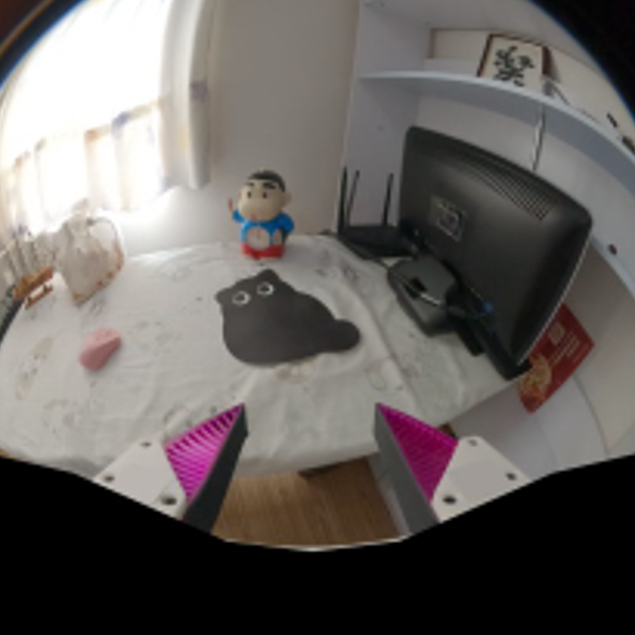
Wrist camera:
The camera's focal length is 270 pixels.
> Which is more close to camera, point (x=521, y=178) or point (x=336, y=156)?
Point (x=521, y=178), I think.
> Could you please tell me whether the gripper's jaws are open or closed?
The gripper's jaws are open.
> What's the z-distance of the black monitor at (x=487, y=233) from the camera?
Maybe 38.3 cm.
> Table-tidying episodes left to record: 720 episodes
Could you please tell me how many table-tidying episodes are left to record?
720 episodes
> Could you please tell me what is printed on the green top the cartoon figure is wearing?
The figure's top is blue, not green.
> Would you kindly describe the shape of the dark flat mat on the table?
It is shaped like a rounded cat with two ears and a tail.
